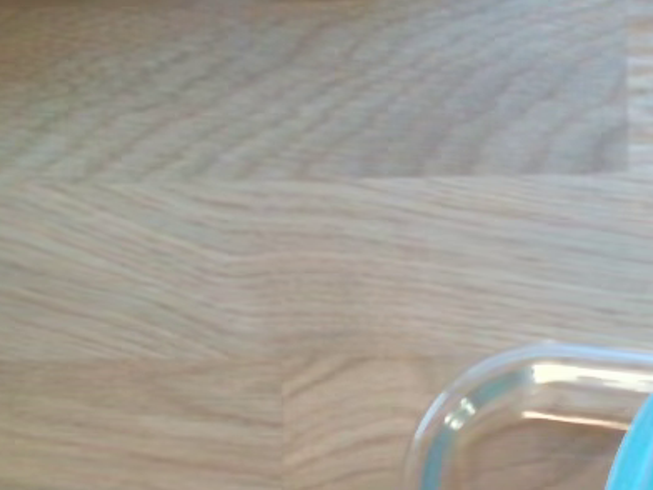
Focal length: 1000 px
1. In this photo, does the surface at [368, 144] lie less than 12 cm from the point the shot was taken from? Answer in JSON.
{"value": false}
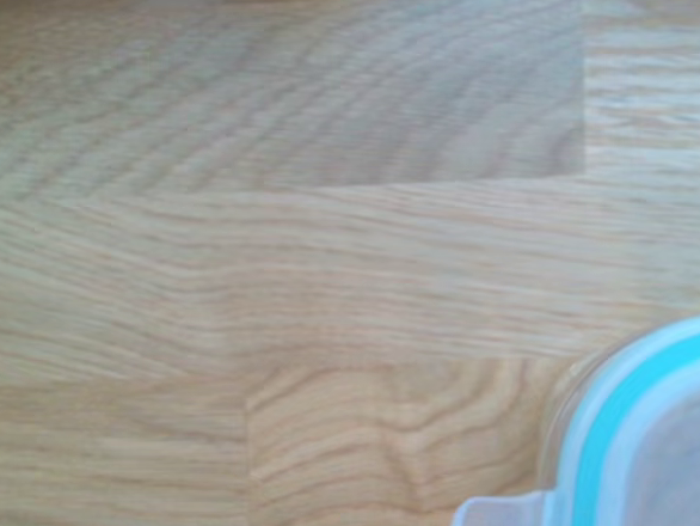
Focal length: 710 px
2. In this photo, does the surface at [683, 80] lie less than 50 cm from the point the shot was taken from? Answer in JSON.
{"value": true}
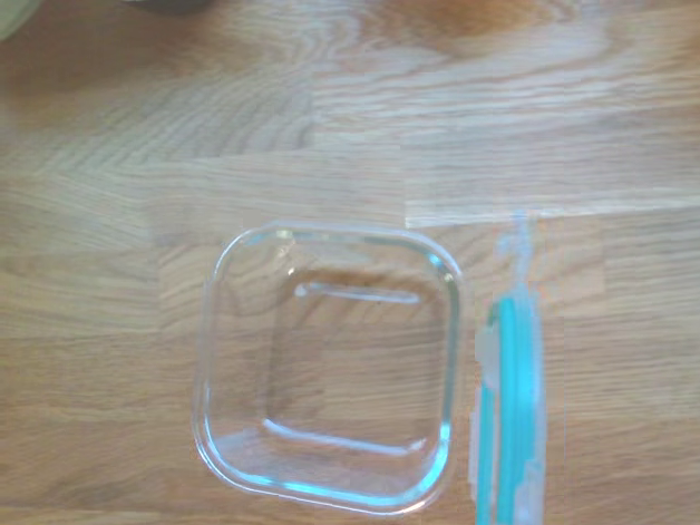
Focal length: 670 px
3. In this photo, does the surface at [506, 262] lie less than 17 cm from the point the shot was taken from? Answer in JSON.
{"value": false}
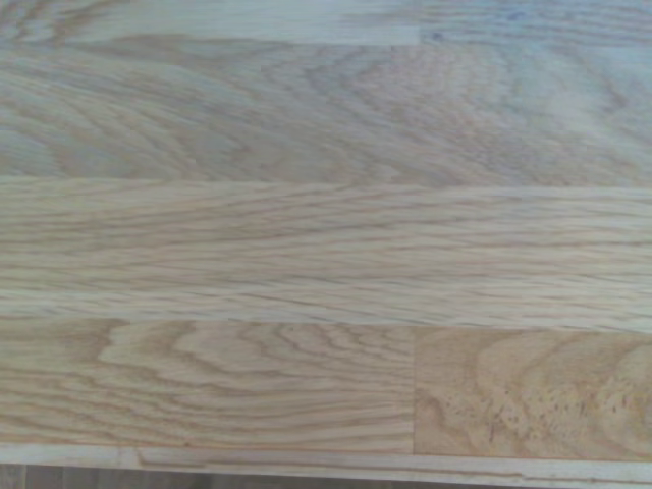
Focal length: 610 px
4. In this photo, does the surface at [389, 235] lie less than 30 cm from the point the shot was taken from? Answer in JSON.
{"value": true}
